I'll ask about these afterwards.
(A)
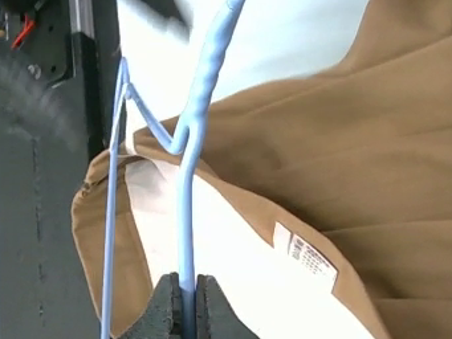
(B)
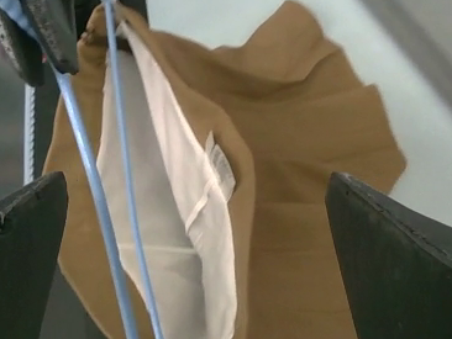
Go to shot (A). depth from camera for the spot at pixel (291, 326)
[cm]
31.1 cm
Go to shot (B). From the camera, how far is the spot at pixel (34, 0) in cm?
14.6 cm
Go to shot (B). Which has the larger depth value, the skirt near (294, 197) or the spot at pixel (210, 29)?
the spot at pixel (210, 29)
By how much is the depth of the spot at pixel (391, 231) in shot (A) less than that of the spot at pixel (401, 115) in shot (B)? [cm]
28.1 cm
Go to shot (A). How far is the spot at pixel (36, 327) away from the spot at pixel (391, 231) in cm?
31.2 cm
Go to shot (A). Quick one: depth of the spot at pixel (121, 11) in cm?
46.3 cm
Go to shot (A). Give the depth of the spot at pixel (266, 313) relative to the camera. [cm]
32.0 cm
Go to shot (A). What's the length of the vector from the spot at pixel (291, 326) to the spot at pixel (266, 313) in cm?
1.8 cm
